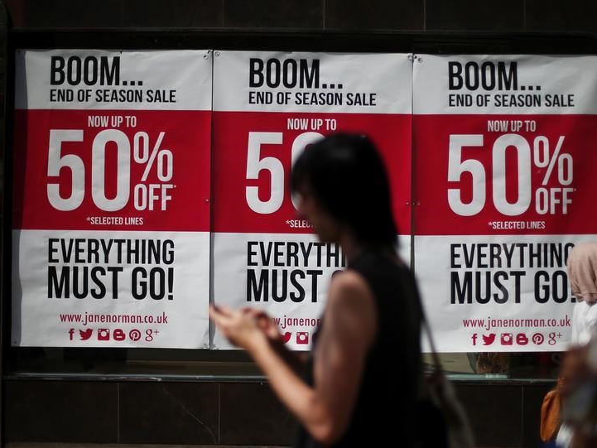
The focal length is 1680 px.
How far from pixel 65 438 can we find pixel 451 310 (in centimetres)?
329

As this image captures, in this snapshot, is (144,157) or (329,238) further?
(144,157)

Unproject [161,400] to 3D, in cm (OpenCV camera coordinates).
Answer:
(-111, 143, 1362)

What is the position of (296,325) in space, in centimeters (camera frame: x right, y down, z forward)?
(-1, 82, 1352)

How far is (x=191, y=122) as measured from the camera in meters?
13.6

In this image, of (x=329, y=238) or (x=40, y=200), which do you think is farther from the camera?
(x=40, y=200)

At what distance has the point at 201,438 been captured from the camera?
13591 mm

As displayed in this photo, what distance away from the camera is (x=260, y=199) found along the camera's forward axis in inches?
532

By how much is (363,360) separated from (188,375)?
380 inches

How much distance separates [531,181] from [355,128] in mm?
1479

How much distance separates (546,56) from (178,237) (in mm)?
3336

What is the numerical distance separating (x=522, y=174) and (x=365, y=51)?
5.33 feet

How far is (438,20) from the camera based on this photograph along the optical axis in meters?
13.6

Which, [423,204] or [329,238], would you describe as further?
[423,204]

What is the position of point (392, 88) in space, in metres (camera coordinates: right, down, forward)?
(0.76, -1.10, 13.59)

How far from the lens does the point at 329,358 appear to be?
4.07 m

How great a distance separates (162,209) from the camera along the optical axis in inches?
534

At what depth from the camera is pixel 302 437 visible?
443 centimetres

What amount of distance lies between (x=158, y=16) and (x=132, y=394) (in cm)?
308

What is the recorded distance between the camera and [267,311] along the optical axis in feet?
43.6

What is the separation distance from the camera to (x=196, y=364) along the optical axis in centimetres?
1371
